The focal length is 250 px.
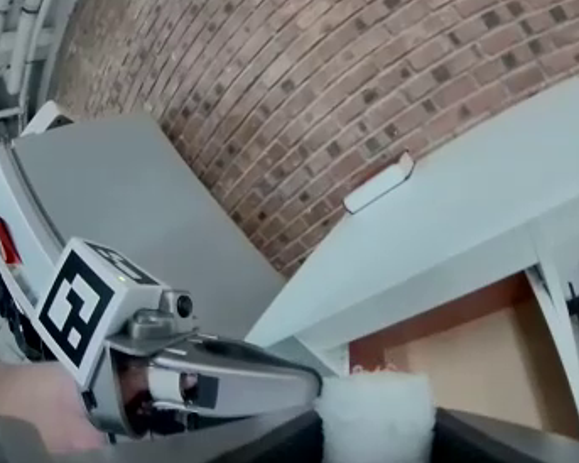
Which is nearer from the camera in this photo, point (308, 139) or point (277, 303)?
point (277, 303)

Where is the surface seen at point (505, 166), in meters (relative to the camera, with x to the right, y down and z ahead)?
(0.209, -0.078, 0.198)

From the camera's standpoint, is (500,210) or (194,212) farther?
(194,212)

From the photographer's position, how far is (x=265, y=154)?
2.828 ft

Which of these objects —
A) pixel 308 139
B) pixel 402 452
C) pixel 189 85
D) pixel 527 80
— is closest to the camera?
pixel 402 452

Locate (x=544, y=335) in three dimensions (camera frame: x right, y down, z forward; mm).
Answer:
(313, 123, 194)

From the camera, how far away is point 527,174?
15.2 cm

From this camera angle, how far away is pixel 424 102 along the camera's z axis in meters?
0.58

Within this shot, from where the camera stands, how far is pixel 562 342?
129mm

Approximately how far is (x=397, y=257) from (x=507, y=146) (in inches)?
8.96

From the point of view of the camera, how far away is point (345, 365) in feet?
1.10

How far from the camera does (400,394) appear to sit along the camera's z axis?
0.249ft

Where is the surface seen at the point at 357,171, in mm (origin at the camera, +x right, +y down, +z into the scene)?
(190, -181, 742)

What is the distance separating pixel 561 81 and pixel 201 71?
1.05 metres

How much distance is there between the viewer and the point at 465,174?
0.26 m

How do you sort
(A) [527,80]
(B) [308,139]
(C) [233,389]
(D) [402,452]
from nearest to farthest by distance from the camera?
(D) [402,452] → (C) [233,389] → (A) [527,80] → (B) [308,139]

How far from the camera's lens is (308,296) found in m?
0.29

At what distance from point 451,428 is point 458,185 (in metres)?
0.27

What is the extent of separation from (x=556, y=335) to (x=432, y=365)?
0.675 ft

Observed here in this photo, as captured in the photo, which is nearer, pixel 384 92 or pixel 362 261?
pixel 362 261

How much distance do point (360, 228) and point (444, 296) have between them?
0.659 feet

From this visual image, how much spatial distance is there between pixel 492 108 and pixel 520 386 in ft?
2.12

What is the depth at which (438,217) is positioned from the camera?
0.703 feet
